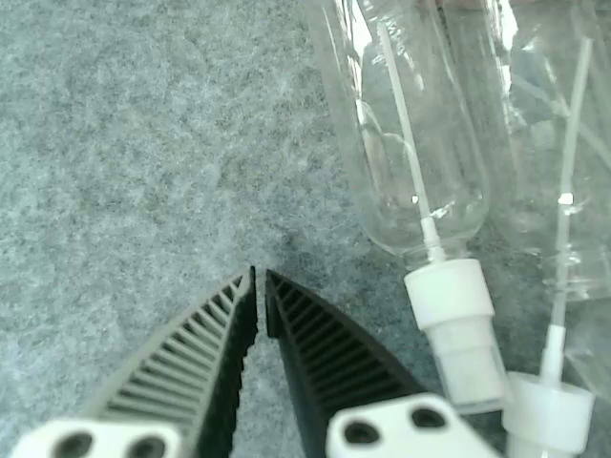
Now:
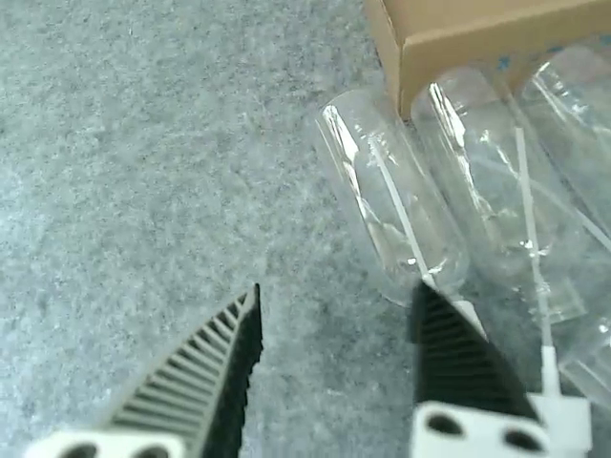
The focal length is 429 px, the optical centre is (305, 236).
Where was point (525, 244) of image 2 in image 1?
[555, 197]
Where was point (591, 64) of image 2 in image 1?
out of view
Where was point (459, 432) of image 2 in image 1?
on the gripper
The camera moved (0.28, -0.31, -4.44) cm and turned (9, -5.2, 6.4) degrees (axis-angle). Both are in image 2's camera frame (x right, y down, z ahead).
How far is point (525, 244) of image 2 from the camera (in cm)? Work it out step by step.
Match in image 1: (555, 197)
Lens distortion: small
Without the rotation = (555, 197) rotated by (-9, 5.2, -6.4) degrees = (606, 233)
Parallax in x = 606 - 525 = 81 px
Pixels from centre = 606 - 305 = 301 px
Depth = (focal length * move right - pixels from centre * move ahead) / parallax = (429 * 0.28 - 301 * (-4.44)) / 81 = (120.12 - (-1336.44)) / 81 = 1456.56 / 81 = 18.0 cm
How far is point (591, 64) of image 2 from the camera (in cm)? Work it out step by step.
Match in image 1: out of view, so can't triangulate
Depth by eye ~ 19.6 cm
